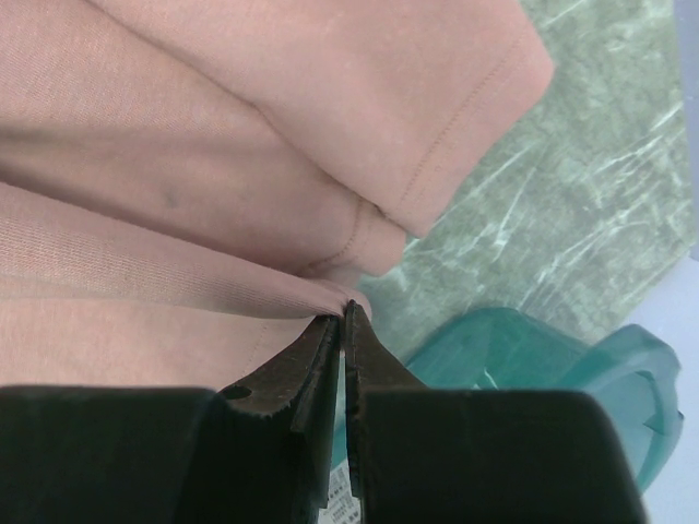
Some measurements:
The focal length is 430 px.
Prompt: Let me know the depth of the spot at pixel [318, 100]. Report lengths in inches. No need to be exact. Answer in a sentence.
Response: The spot at pixel [318, 100] sits 5 inches from the camera.

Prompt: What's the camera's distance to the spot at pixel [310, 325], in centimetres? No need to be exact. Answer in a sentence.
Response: The z-distance from the camera to the spot at pixel [310, 325] is 12 centimetres.

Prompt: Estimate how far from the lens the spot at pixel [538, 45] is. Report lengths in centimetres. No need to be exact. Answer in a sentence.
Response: The depth of the spot at pixel [538, 45] is 17 centimetres.

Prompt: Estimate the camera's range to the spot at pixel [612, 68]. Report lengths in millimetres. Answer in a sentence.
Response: Seen from the camera, the spot at pixel [612, 68] lies at a depth of 214 millimetres.

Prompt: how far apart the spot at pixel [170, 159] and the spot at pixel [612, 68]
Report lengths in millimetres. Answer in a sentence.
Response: The straight-line distance between the spot at pixel [170, 159] and the spot at pixel [612, 68] is 214 millimetres.

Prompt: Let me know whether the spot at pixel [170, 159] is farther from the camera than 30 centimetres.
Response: No

